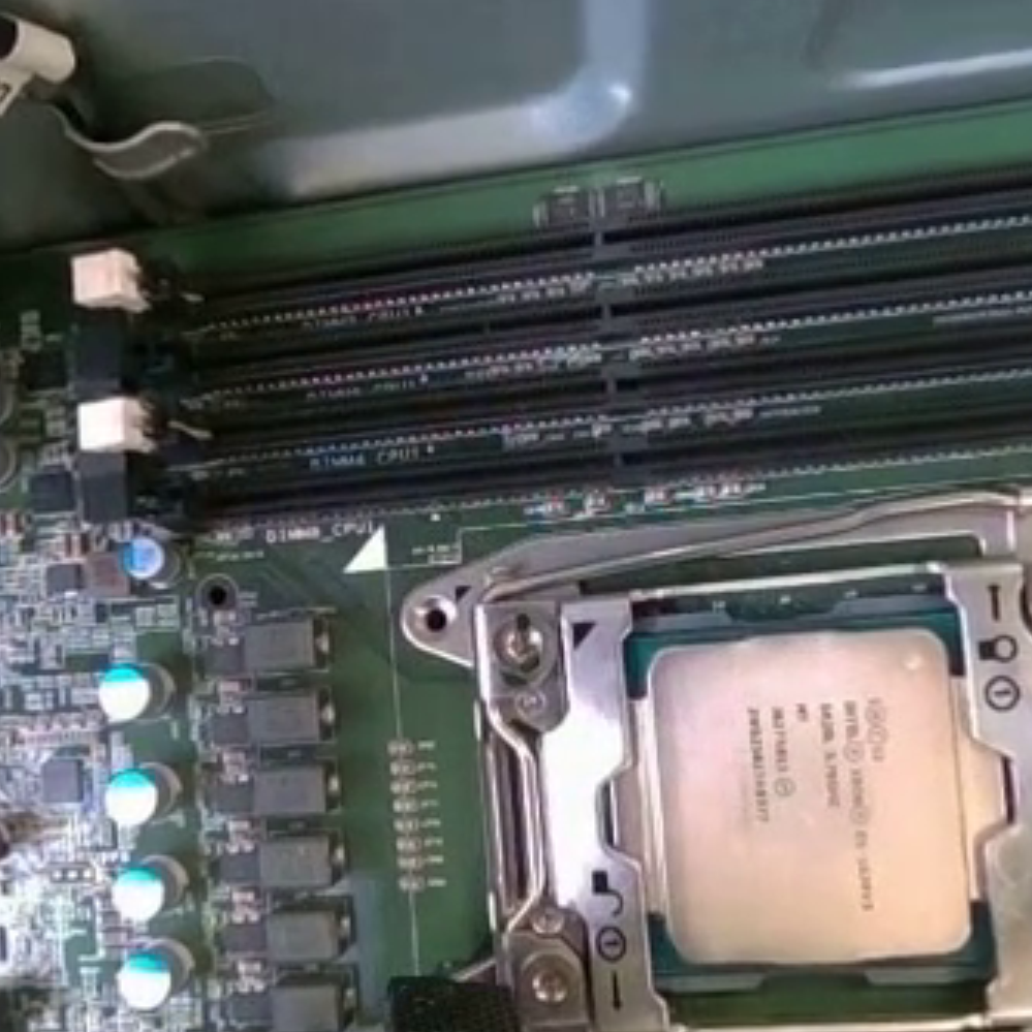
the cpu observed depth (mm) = 158
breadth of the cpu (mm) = 39
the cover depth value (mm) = 164
